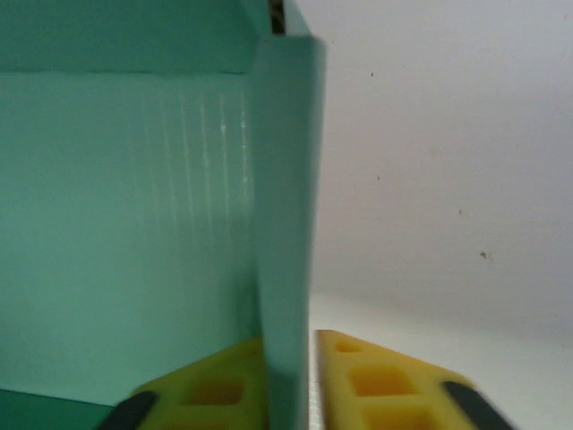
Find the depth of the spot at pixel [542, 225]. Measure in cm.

Approximately 14.2 centimeters.

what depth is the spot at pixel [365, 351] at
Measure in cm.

Approximately 7.7 centimeters.

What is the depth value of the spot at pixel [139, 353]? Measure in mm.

Approximately 135 millimeters.

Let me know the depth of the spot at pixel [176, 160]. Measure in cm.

Approximately 12.2 centimeters.

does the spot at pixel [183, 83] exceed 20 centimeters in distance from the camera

No.

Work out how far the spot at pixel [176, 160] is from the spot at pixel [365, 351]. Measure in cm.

Approximately 8.7 centimeters.

